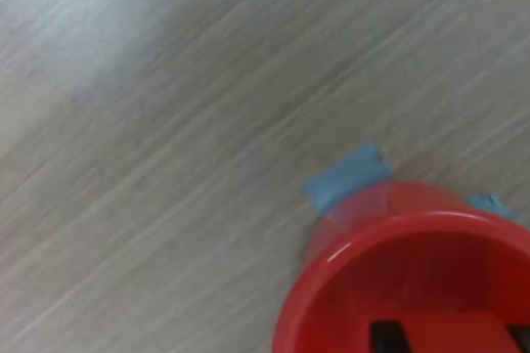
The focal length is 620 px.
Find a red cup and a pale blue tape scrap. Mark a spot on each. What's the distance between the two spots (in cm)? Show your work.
Red cup: pixel (401, 250), depth ~ 24.9 cm
Pale blue tape scrap: pixel (362, 169), depth ~ 24.9 cm
Offset across the image ~ 3.6 cm
Depth offset = 24.9 - 24.9 = 0.0 cm
Distance = sqrt(offset across the image**2 + depth offset**2) = sqrt(3.6**2 + 0.0**2) = 3.6 cm
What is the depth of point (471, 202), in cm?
25.2
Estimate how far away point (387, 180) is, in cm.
25.0
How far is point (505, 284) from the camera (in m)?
0.233
